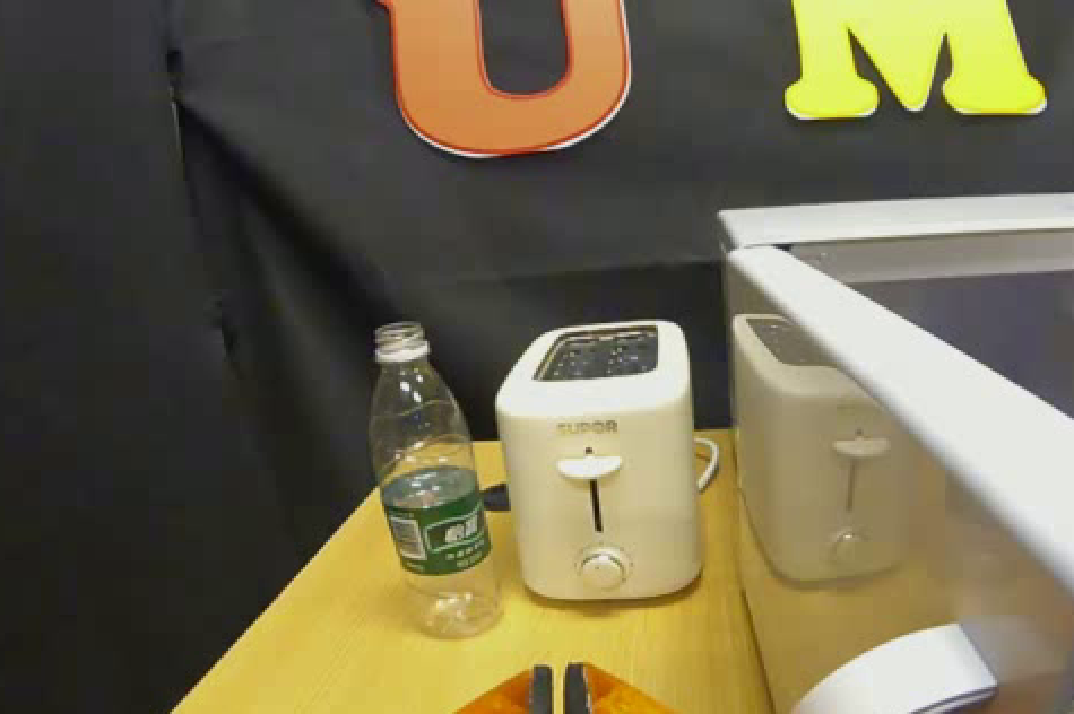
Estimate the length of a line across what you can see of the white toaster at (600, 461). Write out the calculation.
Real size ~ 11.2 cm
Opposite edges: (504, 469), (696, 455)
Size in pixels = sqrt((696 - 504)**2 + (469 - 455)**2) = 193 px
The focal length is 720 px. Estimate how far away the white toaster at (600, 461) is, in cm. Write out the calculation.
Depth = focal length * real size / size in pixels = 720 * 11.2 / 193 = 41.8 cm
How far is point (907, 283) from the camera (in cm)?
38.0
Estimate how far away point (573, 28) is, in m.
0.718
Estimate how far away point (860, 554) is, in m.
0.172
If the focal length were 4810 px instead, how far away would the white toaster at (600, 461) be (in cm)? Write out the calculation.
Depth = focal length * real size / size in pixels = 4810 * 11.2 / 193 = 279.1 cm
